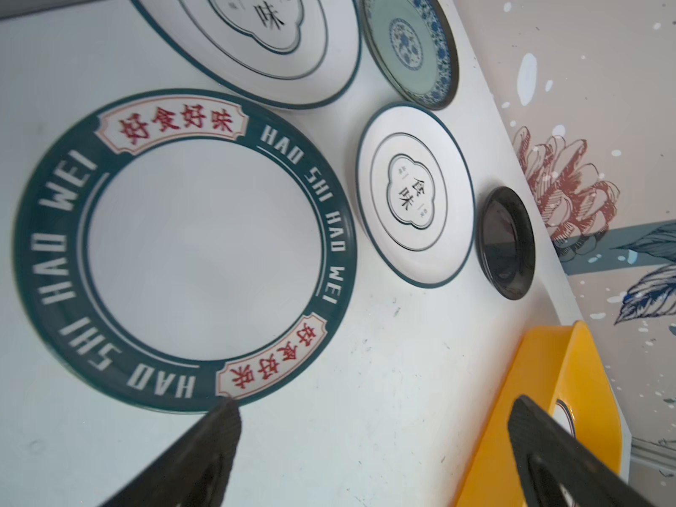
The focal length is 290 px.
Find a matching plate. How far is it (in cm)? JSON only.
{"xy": [415, 187], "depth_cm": 31.5}
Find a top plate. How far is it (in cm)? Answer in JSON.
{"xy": [280, 50], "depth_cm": 22.4}
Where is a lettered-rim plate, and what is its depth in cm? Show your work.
Location: (145, 377)
Endpoints: (160, 410), (210, 91)
Size in pixels = sqrt((210 - 160)^2 + (410 - 91)^2) = 323 px
Actual size ≈ 17.3 cm
Distance from the camera = focal length * actual size / size in pixels = 290 * 17.3 / 323 = 15.5 cm
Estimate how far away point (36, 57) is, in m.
0.143
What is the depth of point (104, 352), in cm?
14.0
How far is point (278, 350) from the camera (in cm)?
19.5
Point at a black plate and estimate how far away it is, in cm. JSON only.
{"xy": [505, 240], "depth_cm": 42.2}
